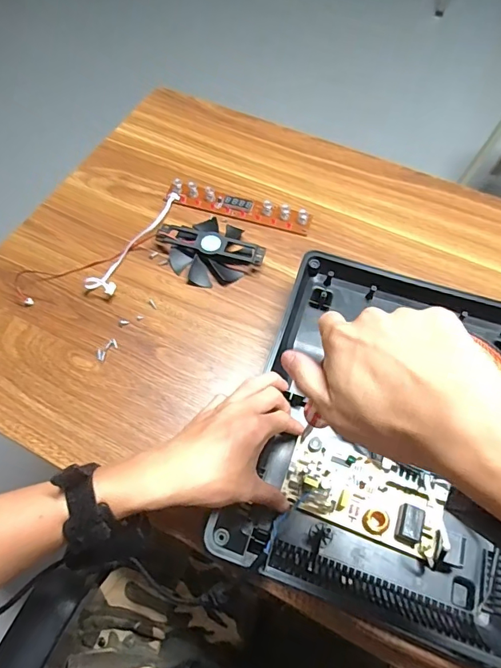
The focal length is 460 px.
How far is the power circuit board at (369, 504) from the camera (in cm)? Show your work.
Edge pixels: (286, 470), (455, 546)
True size ≈ 17.3 cm
Size in pixels = sqrt((455 - 286)^2 + (546 - 470)^2) = 185 px
Depth = focal length * true size / size in pixels = 460 * 17.3 / 185 = 43.0 cm
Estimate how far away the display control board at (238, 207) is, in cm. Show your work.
Edge pixels: (169, 190), (309, 224)
True size ≈ 19.8 cm
Size in pixels = sqrt((309 - 169)^2 + (224 - 190)^2) = 144 px
Depth = focal length * true size / size in pixels = 460 * 19.8 / 144 = 63.2 cm
